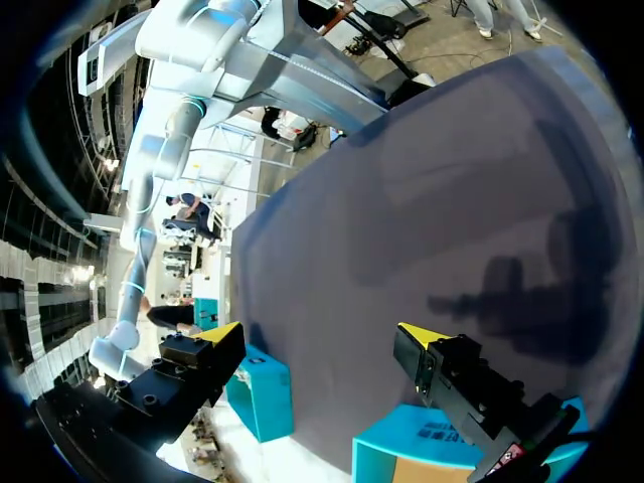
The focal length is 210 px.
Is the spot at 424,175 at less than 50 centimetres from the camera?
yes
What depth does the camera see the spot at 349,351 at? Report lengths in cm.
approx. 44.0 centimetres
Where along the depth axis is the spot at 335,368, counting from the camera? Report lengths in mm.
approx. 462 millimetres
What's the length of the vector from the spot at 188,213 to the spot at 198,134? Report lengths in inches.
approx. 56.0 inches
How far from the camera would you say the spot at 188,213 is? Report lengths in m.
approx. 3.276 metres
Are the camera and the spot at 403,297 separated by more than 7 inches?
yes
